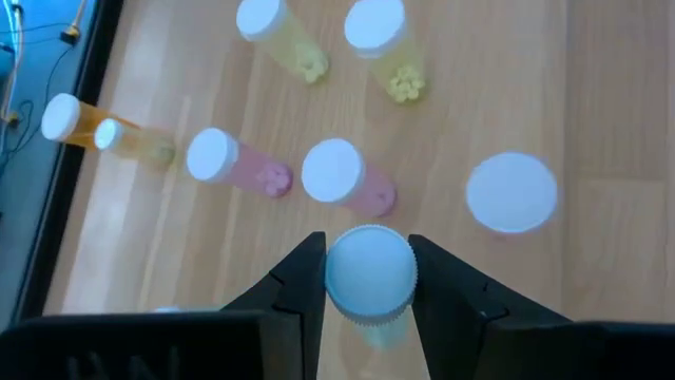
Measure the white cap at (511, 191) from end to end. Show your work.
Real span ≈ 2.6 cm
Opposite edges: (511, 152), (511, 232)
Span in pixels = 232 - 152 = 80 px
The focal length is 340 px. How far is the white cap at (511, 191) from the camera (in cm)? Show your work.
Distance from the camera = focal length × real span / span in pixels = 340 × 2.6 / 80 = 11.1 cm
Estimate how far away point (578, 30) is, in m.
0.20
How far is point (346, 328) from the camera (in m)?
0.18
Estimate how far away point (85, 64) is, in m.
0.40
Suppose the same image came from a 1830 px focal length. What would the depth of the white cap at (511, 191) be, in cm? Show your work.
Distance from the camera = focal length × real span / span in pixels = 1830 × 2.6 / 80 = 59.5 cm
